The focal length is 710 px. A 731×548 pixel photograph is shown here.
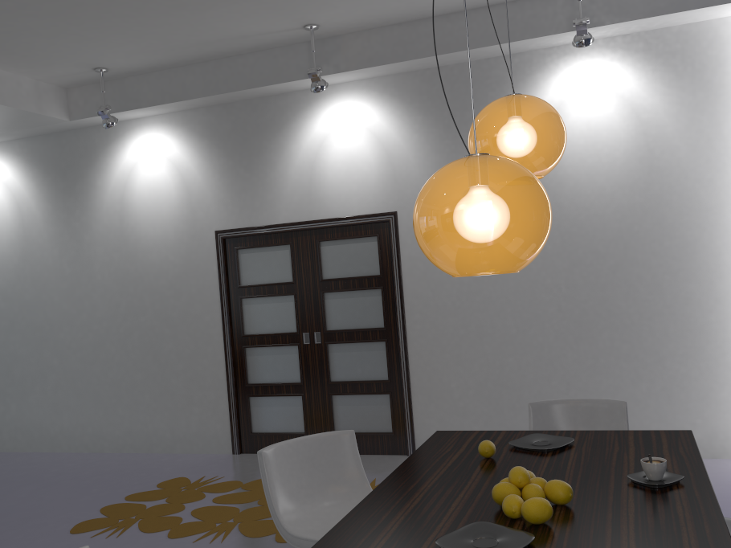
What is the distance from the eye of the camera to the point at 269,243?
642 centimetres

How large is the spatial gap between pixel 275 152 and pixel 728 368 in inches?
160

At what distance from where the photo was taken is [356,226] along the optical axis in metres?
6.13

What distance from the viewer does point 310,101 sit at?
20.4ft

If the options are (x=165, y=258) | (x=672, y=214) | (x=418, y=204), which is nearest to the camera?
(x=418, y=204)

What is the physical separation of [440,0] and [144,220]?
3.47 metres

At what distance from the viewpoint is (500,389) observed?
571 centimetres

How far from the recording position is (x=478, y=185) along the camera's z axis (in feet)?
5.54

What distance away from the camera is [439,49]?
18.1 feet

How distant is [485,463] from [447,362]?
10.2 feet

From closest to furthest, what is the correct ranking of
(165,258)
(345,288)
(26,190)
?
(345,288) < (165,258) < (26,190)

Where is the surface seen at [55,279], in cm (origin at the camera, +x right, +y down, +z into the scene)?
(-311, 5, 724)

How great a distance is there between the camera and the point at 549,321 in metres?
5.56

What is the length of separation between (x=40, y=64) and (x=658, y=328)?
17.7ft

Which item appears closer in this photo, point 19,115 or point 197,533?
point 197,533

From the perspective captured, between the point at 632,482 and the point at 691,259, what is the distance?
3292 mm

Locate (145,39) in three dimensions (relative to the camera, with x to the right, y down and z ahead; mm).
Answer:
(-1702, -1816, 5575)

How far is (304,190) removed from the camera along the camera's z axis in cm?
626

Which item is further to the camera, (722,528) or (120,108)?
(120,108)

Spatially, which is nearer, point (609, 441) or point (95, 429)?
point (609, 441)

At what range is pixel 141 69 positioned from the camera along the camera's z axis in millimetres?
6311

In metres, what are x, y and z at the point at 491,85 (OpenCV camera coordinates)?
(1.00, -1.51, 5.67)

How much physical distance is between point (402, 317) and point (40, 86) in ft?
12.6
